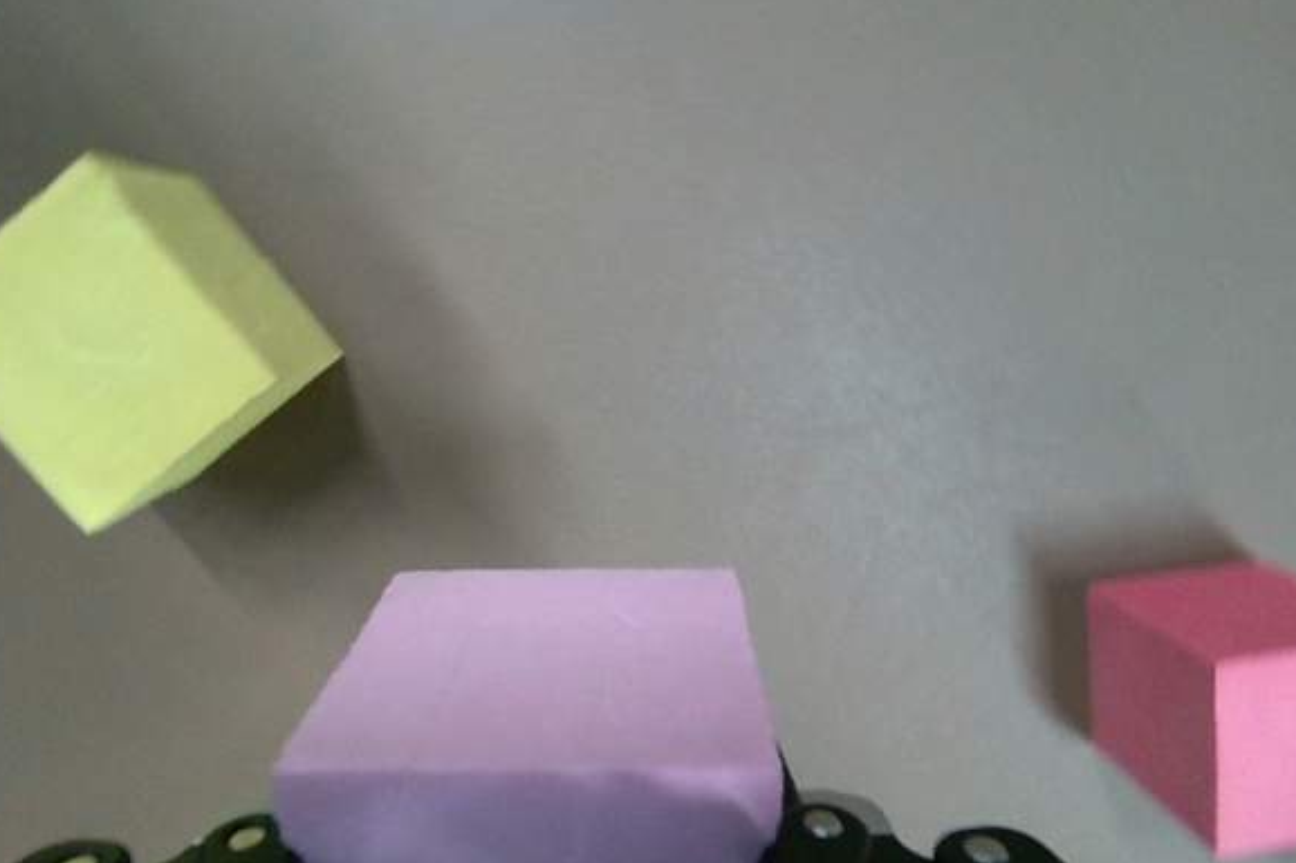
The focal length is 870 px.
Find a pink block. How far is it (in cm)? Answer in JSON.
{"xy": [1209, 673], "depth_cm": 22.9}
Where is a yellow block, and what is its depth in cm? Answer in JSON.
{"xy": [117, 332], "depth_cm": 19.7}
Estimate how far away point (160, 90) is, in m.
0.241
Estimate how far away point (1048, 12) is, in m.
0.249
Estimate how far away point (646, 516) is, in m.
0.271
